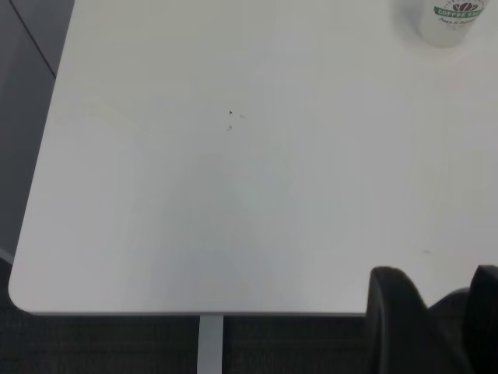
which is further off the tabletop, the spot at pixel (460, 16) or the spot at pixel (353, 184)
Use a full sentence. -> Of the spot at pixel (460, 16) and the spot at pixel (353, 184), the spot at pixel (460, 16) is higher.
